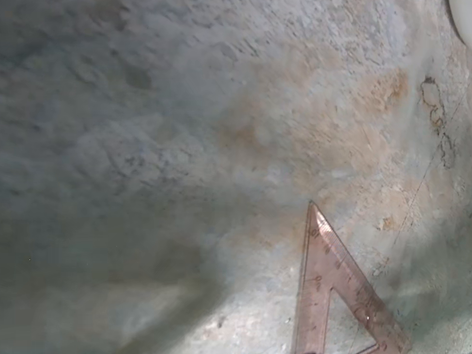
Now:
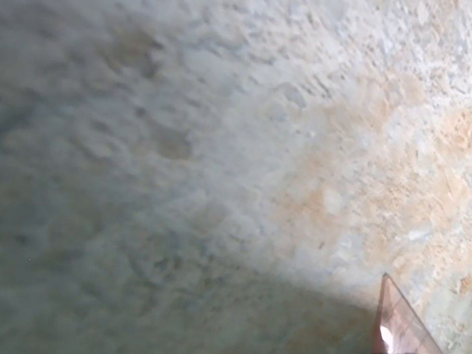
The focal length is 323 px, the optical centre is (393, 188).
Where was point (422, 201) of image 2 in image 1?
[343, 147]
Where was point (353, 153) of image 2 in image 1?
[279, 101]
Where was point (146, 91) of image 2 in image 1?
[118, 39]
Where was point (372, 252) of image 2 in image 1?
[299, 181]
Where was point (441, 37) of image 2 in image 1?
[354, 18]
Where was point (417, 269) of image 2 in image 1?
[340, 202]
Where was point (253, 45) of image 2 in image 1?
[195, 13]
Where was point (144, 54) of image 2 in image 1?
[116, 14]
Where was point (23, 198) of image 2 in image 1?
[37, 101]
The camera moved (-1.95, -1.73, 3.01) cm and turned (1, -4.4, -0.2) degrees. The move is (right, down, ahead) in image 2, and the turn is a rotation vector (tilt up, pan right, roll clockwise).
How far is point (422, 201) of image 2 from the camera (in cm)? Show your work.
Match in image 1: (343, 147)
Lens distortion: small
With the camera's turn undone = (343, 147) rotated by (-1, 4.4, 0.2) degrees = (368, 153)
Shift in x = 368 - 422 = -54 px
Pixels from centre = 368 - 393 = -25 px
Depth = (focal length * move right - pixels from centre * move ahead) / shift = (323 * (-1.95) - (-25) * 3.01) / (-54) = (-629.85 - (-75.25)) / (-54) = -554.6 / (-54) = 10.3 cm
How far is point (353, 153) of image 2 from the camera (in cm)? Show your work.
Match in image 1: (279, 101)
Lens distortion: small, but non-square pixels can throw off triangulation
Depth by eye ≈ 8.1 cm
